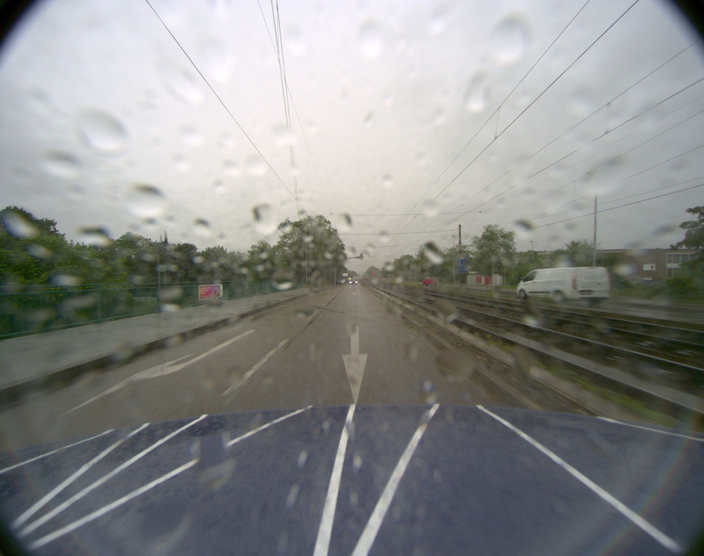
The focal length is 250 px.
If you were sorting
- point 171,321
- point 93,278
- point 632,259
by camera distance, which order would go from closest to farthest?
point 171,321 → point 93,278 → point 632,259

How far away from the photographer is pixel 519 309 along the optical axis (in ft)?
39.0

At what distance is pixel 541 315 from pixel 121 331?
15.3 meters

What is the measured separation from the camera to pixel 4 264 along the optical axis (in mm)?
23807

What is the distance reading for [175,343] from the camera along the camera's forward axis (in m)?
6.64

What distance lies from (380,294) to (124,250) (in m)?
86.6

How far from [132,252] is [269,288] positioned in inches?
2929

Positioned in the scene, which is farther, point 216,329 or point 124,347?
point 216,329

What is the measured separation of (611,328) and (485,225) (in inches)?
2337

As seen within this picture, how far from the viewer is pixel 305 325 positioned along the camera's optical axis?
9043 mm

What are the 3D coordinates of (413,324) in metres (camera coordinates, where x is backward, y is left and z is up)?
(-7.95, -1.93, -1.41)

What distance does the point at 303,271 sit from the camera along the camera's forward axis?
154 feet

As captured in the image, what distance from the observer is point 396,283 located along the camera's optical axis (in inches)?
2045

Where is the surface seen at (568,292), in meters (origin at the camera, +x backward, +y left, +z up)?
(-12.69, -11.05, -0.61)

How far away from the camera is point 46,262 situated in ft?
87.7

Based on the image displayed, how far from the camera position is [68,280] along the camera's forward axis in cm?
2568

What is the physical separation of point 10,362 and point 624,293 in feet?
66.2

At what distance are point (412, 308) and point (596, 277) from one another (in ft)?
28.0

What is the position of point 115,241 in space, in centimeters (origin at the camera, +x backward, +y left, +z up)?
(-7354, 7083, 1177)

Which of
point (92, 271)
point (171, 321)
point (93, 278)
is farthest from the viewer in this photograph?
point (93, 278)

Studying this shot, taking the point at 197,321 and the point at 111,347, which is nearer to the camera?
the point at 111,347

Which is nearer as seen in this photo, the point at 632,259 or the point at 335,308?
the point at 335,308

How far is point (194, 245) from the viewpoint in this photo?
7814 centimetres
